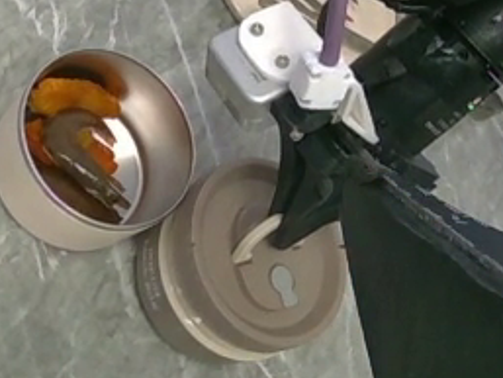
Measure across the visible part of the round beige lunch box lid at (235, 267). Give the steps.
Actual span ~ 10.9 cm
Opposite edges: (177, 210), (310, 340)
Apparent span = sqrt((310 - 177)**2 + (340 - 210)**2) = 186 px
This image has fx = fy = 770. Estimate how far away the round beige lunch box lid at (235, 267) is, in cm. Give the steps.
Depth = focal length * actual span / apparent span = 770 * 10.9 / 186 = 45.1 cm
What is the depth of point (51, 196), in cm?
42.1
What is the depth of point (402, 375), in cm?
11.3
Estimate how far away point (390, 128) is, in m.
0.371
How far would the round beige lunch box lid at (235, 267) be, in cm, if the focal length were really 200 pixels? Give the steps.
Depth = focal length * actual span / apparent span = 200 * 10.9 / 186 = 11.7 cm
